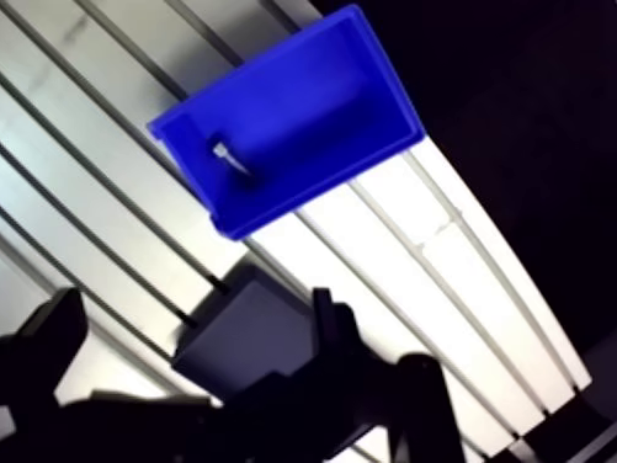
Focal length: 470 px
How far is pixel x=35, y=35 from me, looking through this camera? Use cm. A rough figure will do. 33
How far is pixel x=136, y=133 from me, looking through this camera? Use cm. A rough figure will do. 37
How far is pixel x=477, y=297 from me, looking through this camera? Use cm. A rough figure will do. 44
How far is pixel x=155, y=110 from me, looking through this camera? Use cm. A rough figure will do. 36
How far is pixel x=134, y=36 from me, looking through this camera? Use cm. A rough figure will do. 33
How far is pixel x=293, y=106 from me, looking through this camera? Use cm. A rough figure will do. 36
